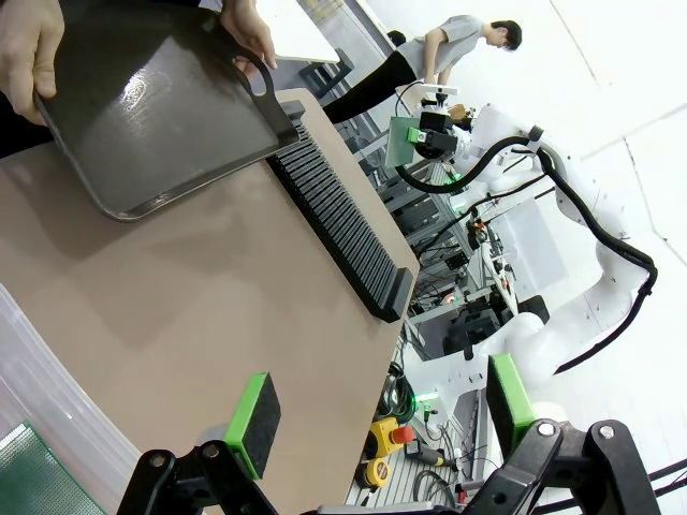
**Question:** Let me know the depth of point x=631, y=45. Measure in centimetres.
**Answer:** 271.4 cm

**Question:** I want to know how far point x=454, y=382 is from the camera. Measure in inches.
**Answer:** 37.0 in

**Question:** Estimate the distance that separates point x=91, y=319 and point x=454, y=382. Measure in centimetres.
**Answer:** 85.2 cm

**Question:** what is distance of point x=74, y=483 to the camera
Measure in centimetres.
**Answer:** 23.4 cm

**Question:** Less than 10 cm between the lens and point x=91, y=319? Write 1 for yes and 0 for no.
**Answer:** 0

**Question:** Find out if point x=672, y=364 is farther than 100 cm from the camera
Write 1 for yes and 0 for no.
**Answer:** 1

